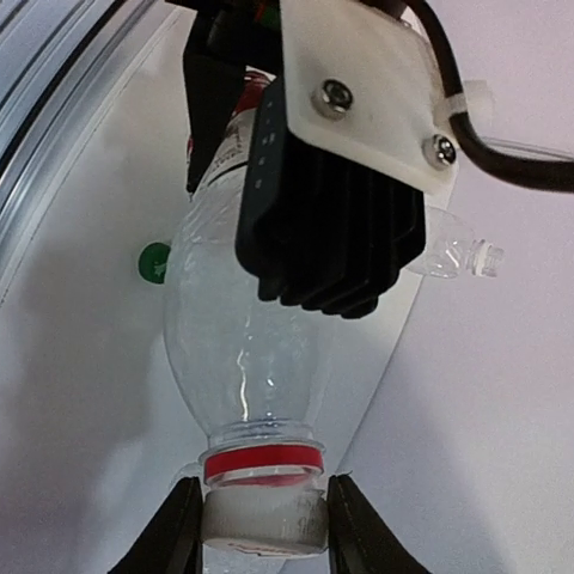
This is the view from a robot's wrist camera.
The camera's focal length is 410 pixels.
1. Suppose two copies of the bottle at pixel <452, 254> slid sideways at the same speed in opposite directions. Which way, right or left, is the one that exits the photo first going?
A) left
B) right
B)
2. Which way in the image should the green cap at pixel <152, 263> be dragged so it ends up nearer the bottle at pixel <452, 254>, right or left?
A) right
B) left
A)
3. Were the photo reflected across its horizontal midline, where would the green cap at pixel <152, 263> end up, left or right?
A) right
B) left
B)
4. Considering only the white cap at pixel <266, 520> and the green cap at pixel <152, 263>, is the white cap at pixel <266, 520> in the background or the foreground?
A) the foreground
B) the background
A)
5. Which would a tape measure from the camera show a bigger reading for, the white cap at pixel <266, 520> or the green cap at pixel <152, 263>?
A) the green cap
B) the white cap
A)
